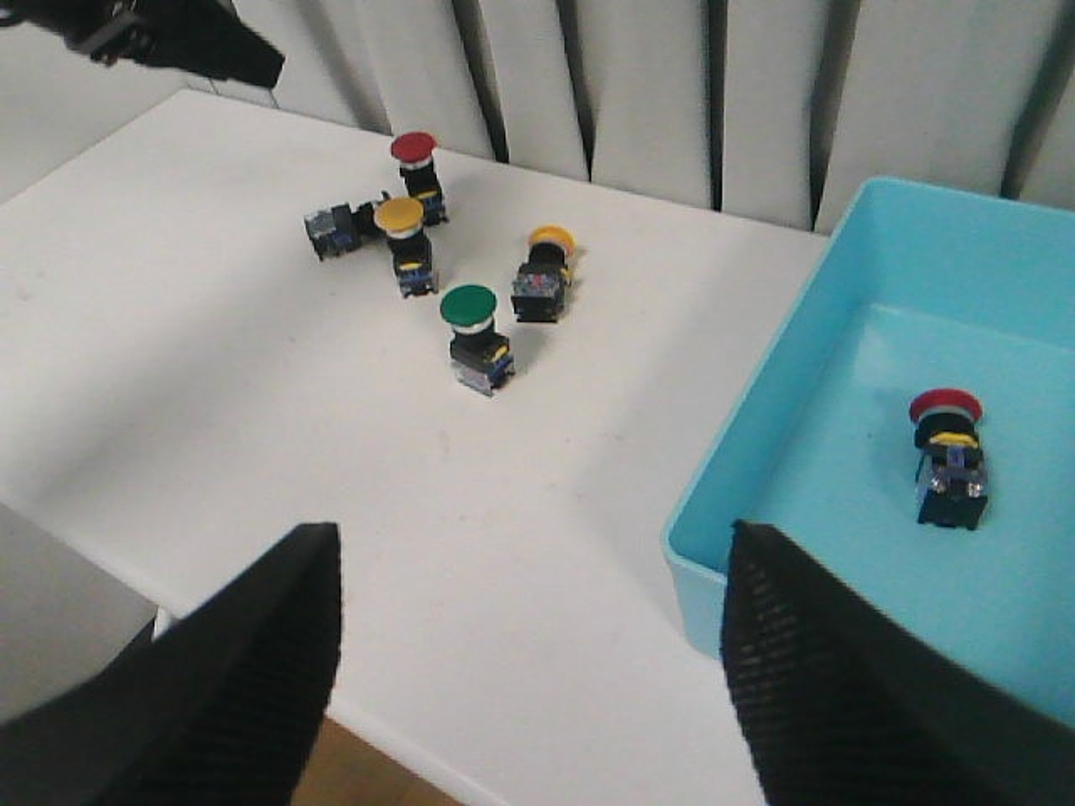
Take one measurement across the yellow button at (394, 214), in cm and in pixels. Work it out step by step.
Real size ≈ 3.6 cm
Edges: (375, 214), (422, 214)
Size in pixels = 422 - 375 = 47 px
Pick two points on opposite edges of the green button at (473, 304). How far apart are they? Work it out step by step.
Real size ≈ 3.8 cm
Edges: (440, 309), (496, 301)
Size in pixels = √((496 - 440)² + (309 - 301)²) = 57 px
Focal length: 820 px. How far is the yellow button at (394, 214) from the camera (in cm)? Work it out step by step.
Distance = focal length × real size / size in pixels = 820 × 3.6 / 47 = 62.8 cm
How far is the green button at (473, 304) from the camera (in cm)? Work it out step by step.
Distance = focal length × real size / size in pixels = 820 × 3.8 / 57 = 54.7 cm
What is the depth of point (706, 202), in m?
0.701
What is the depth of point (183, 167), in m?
0.859
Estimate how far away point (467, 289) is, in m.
0.556
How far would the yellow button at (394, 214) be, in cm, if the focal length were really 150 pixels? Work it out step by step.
Distance = focal length × real size / size in pixels = 150 × 3.6 / 47 = 11.5 cm
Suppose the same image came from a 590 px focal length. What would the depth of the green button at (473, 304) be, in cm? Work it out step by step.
Distance = focal length × real size / size in pixels = 590 × 3.8 / 57 = 39.3 cm
